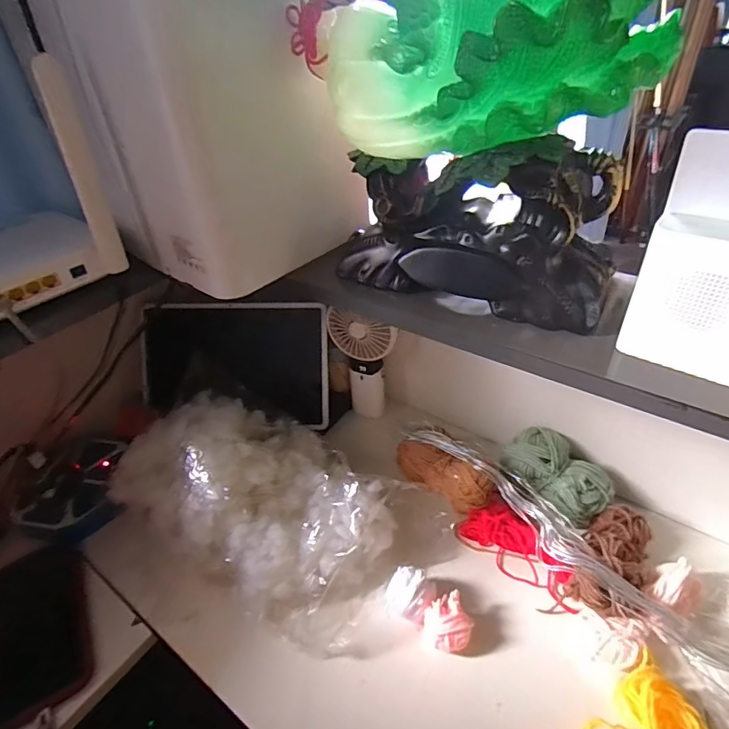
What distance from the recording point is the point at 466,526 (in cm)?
48.4

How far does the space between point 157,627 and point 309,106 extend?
48.0 cm

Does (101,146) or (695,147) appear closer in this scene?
(695,147)

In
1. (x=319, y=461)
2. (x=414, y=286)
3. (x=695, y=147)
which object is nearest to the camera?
(x=695, y=147)

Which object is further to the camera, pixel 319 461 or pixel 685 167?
pixel 319 461

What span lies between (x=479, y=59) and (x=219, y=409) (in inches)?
14.83

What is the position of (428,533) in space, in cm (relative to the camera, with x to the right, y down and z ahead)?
(6.6, 17.4, 47.8)

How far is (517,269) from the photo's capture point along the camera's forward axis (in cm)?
34.2

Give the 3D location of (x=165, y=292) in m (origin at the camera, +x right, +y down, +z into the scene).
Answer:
(-0.215, -0.078, 0.503)

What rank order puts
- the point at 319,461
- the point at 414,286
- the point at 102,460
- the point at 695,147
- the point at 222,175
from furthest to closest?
the point at 102,460 > the point at 319,461 > the point at 414,286 > the point at 222,175 > the point at 695,147

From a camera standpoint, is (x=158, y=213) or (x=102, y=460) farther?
(x=102, y=460)

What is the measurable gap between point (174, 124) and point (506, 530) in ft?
1.518

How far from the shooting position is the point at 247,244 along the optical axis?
0.399m

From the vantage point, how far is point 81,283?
43.5cm

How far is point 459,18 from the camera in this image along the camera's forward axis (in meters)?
0.267

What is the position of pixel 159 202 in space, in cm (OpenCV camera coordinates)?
(-17.9, -14.1, 40.5)

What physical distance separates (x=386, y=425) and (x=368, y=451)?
4.5 cm

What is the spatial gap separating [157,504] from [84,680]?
151mm

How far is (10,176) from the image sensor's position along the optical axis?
56.8 cm

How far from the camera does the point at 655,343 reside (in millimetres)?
304

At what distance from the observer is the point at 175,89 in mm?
318

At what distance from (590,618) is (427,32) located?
1.513ft

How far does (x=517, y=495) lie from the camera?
1.508 feet
